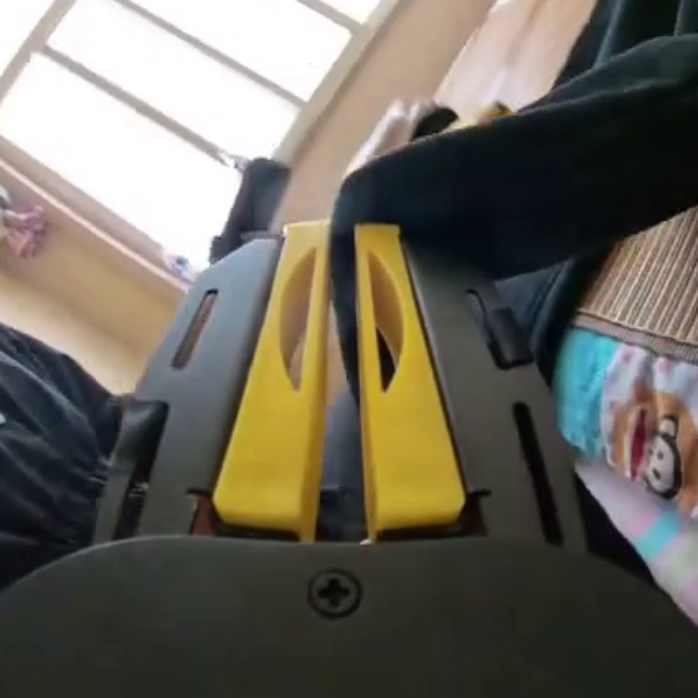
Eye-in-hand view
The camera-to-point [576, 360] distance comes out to 0.3 m.
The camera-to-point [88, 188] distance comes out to 1.7 m.
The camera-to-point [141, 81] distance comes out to 1.6 m.
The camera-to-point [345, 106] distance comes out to 1.6 m.
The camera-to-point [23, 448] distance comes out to 0.3 m.
